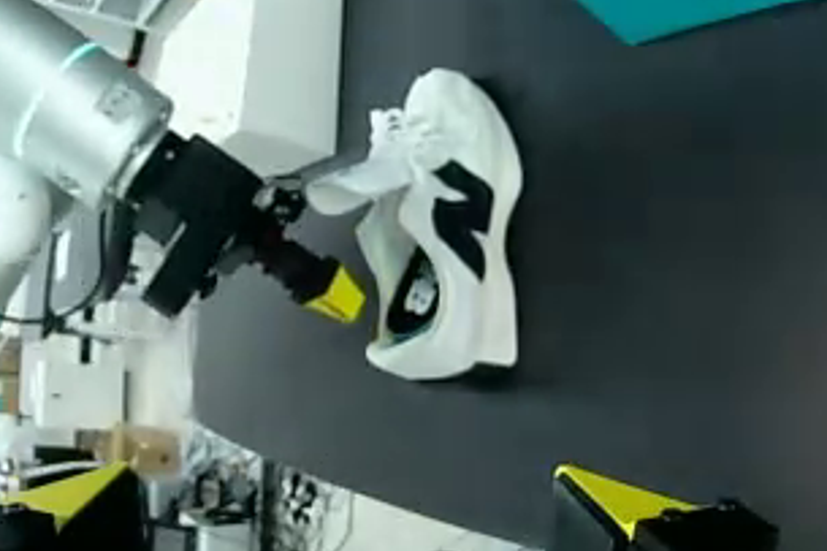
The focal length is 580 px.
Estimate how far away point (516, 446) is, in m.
0.456
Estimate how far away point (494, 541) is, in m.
1.312
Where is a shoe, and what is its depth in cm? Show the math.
Position in the image: (437, 177)
Edges: (390, 113), (483, 362)
Apparent size = √((483 - 390)² + (362 - 113)²) = 266 px
Actual size ≈ 23.5 cm
Depth = focal length × actual size / apparent size = 580 × 23.5 / 266 = 51.2 cm
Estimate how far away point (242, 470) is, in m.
2.146
